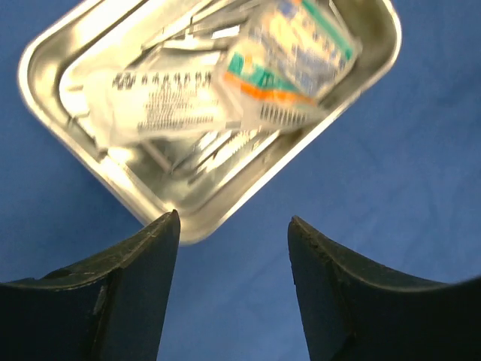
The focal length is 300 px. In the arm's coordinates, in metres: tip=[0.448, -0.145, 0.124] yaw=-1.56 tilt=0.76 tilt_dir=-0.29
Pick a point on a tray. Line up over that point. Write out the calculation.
Tray: at (204, 177)
Spot straight below the gripper: (200, 186)
Gap right in the image: about 0.004 m
Gap up in the image: about 0.007 m
Image right, in the arm's axes = (cos(yaw), sin(yaw)) = (cos(-1.56), sin(-1.56)) = (0.011, -1.000)
Image up, in the arm's axes = (-sin(yaw), cos(yaw)) = (1.000, 0.011)
Move = gap right * image right + gap up * image up = 0.004 * (0.011, -1.000) + 0.007 * (1.000, 0.011) = (0.007, -0.004) m
Target = tip + move = (0.448, -0.145) + (0.007, -0.004) = (0.455, -0.149) m
Length of the move = sqrt(0.007^2 + (-0.004)^2) = 0.008 m
Already lined up (within 0.02 m)? 0.008 < 0.02, so yes
